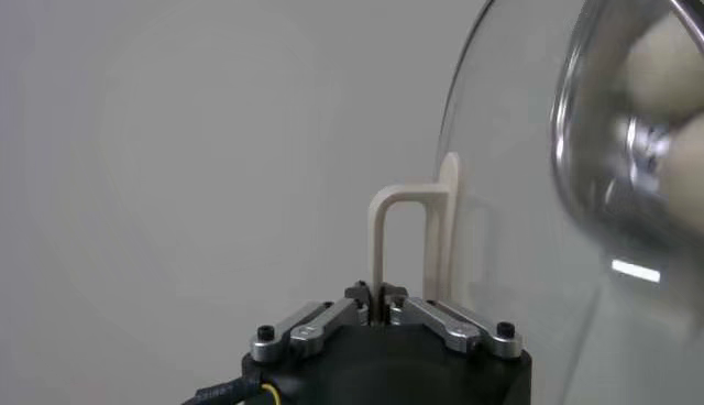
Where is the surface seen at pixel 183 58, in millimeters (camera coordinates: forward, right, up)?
(500, -240, 205)

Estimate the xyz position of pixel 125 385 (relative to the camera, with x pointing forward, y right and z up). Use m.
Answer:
(0.587, -0.377, -0.295)

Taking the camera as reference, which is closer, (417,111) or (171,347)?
(417,111)

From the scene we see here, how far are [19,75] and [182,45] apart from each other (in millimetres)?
253

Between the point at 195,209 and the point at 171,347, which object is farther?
the point at 171,347

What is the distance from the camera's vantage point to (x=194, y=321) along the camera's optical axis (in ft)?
1.86

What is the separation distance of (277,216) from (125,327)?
309mm

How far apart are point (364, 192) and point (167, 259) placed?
0.32 meters

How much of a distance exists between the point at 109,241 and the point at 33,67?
10.68 inches

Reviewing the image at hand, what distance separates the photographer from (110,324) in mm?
570

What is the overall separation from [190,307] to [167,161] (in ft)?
0.75

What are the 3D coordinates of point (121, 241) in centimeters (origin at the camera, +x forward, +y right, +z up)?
(54.8, -35.7, -5.4)

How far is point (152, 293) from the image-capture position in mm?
559

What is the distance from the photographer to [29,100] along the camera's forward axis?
20.70 inches

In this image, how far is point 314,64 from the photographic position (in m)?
0.50

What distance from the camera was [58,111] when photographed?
0.52m

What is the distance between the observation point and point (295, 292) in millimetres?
555

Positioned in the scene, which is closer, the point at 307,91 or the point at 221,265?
the point at 307,91

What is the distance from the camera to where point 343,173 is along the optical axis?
1.718 feet

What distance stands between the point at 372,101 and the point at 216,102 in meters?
0.22

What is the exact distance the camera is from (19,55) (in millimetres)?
519
